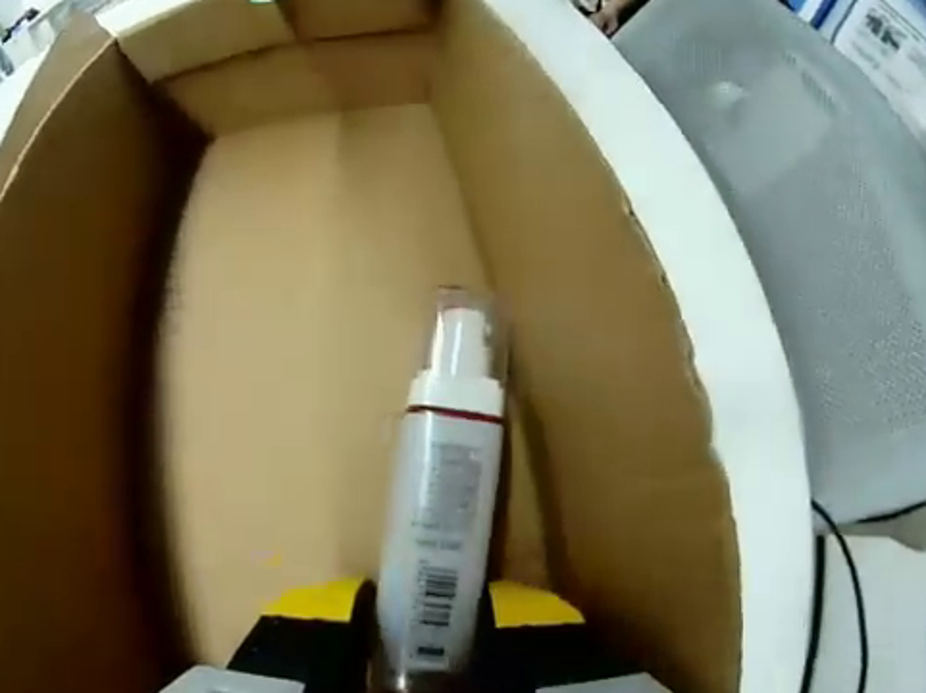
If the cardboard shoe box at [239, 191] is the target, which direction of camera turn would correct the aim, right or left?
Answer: left
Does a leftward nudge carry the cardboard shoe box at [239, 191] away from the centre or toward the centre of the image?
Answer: away from the centre
